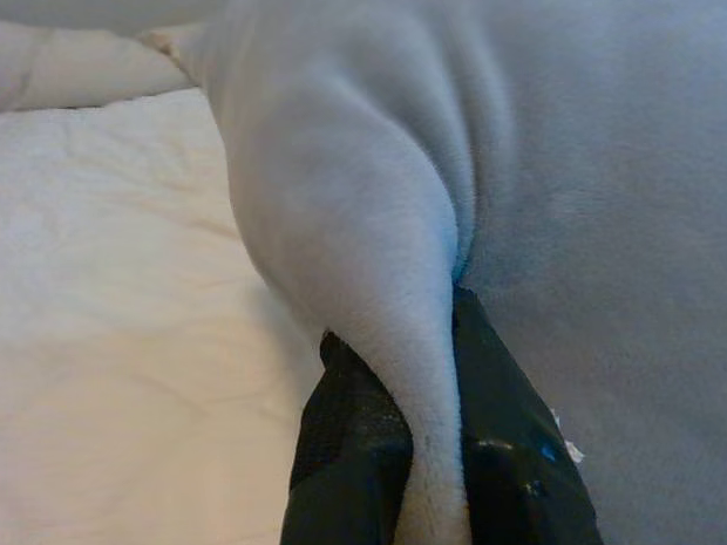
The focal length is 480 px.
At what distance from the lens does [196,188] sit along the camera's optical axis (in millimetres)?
612

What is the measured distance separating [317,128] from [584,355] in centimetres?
6.7

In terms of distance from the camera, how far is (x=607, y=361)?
0.281ft

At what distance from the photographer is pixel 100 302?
0.43 m

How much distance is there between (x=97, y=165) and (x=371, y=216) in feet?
2.34

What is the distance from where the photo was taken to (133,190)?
609 millimetres

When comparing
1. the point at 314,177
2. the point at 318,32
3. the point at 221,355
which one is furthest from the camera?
the point at 221,355

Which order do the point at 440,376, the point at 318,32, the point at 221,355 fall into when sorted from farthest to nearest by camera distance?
the point at 221,355, the point at 318,32, the point at 440,376

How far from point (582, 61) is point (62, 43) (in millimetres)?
1049

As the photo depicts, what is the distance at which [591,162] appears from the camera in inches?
3.60

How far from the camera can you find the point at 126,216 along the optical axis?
55.8 centimetres

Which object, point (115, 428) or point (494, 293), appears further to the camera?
point (115, 428)

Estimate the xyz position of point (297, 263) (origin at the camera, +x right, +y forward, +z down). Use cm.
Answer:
(-1.1, 8.1, -0.1)

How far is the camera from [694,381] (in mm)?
89

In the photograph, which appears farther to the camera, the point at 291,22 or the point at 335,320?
the point at 291,22

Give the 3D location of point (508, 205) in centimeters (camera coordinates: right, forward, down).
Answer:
(2.9, 9.4, -1.3)

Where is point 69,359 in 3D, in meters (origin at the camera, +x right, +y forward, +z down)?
(-0.231, 0.380, 0.068)

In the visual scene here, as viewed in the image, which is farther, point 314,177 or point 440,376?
point 314,177

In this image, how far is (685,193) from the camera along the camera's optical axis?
0.09m

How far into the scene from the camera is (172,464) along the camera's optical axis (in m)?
0.31

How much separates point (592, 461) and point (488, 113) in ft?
0.22

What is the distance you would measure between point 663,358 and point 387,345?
2.08 inches
